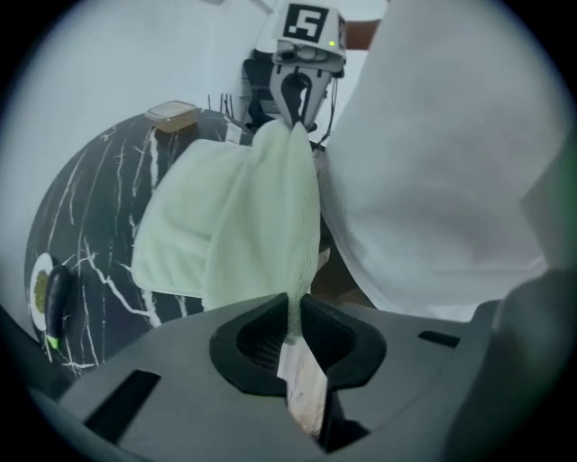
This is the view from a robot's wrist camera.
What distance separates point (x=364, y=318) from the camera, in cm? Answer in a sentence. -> The camera is separated from point (x=364, y=318) by 6.2 cm.
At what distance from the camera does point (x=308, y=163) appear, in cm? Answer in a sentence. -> The distance between the lens and point (x=308, y=163) is 15.3 cm.
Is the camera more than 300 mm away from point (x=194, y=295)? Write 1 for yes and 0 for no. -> 0
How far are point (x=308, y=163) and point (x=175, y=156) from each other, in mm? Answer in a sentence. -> In the real scene, point (x=308, y=163) and point (x=175, y=156) are separated by 280 mm, point to point.
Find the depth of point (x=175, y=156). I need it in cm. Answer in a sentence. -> The range from the camera to point (x=175, y=156) is 21.4 cm.
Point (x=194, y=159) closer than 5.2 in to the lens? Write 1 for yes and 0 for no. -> 0
